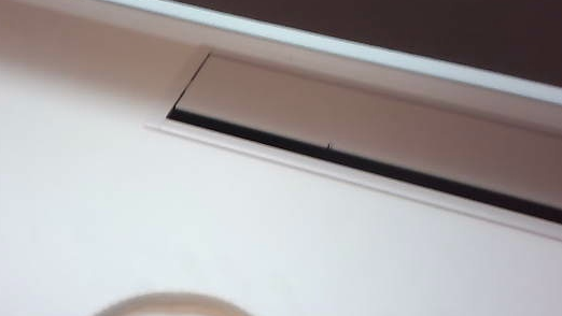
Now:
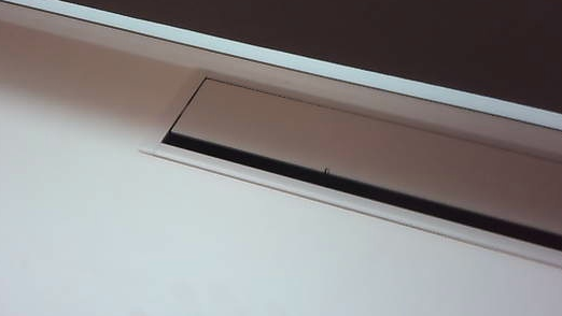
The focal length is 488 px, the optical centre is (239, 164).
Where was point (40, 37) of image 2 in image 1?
[42, 13]
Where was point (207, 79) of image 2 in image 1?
[210, 55]
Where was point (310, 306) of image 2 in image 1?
[313, 277]
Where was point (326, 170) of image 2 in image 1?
[330, 145]
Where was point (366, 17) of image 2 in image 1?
out of view
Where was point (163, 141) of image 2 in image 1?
[167, 116]
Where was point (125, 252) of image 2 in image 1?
[131, 225]
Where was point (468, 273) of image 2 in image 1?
[469, 245]
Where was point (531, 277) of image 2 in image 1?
[530, 250]
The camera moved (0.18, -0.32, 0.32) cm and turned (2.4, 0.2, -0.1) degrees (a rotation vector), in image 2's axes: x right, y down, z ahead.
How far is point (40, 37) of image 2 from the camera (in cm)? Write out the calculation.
Same point in image 1: (42, 13)
Lens distortion: small
With the camera's turn undone = (42, 13) rotated by (-2.4, -0.2, 0.1) degrees = (43, 35)
Shift in x = 43 − 40 = 3 px, too small to triangulate
Depth by eye ≈ 45.8 cm
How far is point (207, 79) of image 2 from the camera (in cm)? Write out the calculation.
Same point in image 1: (210, 55)
Lens distortion: small
With the camera's turn undone = (210, 55) rotated by (-2.4, -0.2, 0.1) degrees = (209, 76)
Shift in y = 76 − 79 = -3 px, too small to triangulate
Depth by eye ≈ 43.0 cm
